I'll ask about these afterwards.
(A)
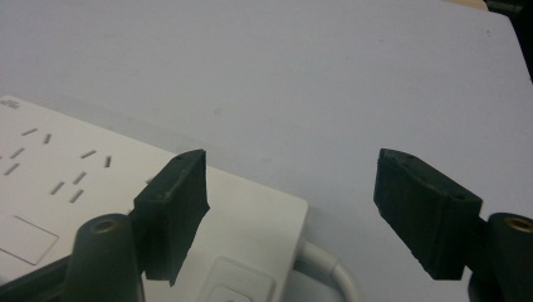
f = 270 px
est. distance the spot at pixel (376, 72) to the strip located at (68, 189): 25.3 centimetres
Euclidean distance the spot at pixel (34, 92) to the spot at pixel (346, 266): 26.7 centimetres
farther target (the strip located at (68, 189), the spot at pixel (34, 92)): The spot at pixel (34, 92)
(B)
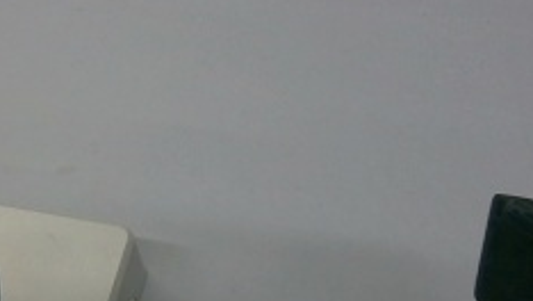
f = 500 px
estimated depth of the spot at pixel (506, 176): 18.7 centimetres
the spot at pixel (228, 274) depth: 14.9 centimetres
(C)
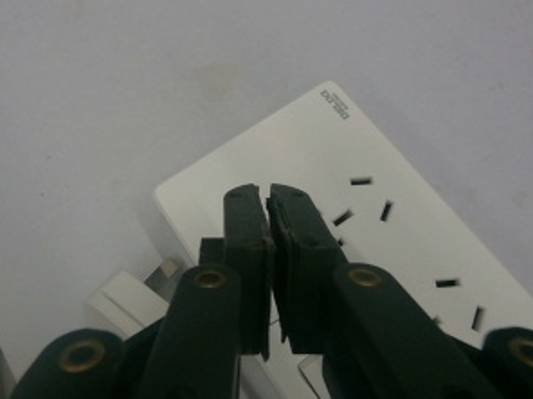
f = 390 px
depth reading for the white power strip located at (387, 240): 13.9 centimetres
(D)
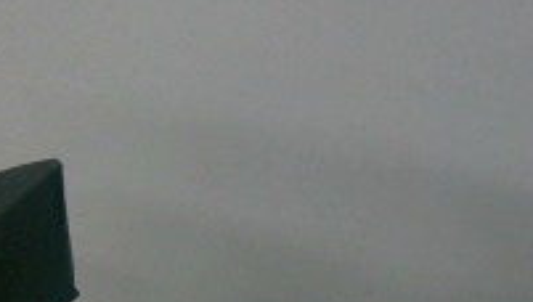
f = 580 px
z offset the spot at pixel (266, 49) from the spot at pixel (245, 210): 2.9 centimetres
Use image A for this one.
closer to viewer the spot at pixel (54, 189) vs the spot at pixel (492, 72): The spot at pixel (54, 189)
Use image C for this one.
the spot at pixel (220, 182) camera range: 14.3 centimetres
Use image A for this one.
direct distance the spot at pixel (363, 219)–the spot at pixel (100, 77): 23.8 centimetres
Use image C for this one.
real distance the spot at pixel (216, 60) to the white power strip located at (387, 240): 11.5 centimetres
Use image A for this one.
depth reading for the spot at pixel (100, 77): 23.4 centimetres
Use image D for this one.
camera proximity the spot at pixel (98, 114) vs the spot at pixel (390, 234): The spot at pixel (390, 234)
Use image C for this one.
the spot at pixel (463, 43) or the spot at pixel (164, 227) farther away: The spot at pixel (463, 43)
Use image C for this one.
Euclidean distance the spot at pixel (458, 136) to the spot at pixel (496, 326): 8.4 centimetres
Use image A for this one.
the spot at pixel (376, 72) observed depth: 25.3 centimetres
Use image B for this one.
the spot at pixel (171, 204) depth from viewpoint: 16.3 centimetres
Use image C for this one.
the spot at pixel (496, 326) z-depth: 13.2 centimetres
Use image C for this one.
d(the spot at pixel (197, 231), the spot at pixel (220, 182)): 2.0 centimetres
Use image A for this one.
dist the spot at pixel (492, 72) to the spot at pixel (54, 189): 36.5 centimetres
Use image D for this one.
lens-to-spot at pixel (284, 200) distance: 14.6 centimetres
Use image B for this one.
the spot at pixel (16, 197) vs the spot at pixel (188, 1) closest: The spot at pixel (16, 197)
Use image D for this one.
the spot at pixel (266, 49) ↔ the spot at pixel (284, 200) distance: 5.2 centimetres
